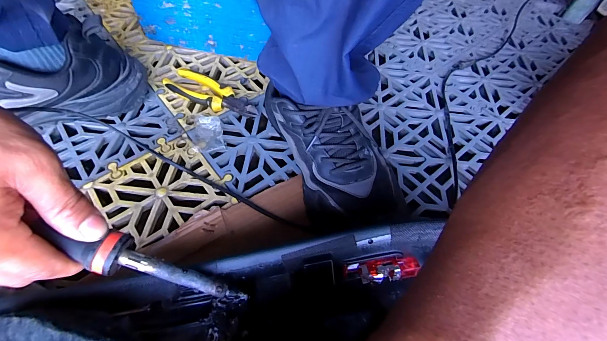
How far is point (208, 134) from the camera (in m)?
0.37
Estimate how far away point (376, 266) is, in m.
0.23
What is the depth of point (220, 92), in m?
0.41
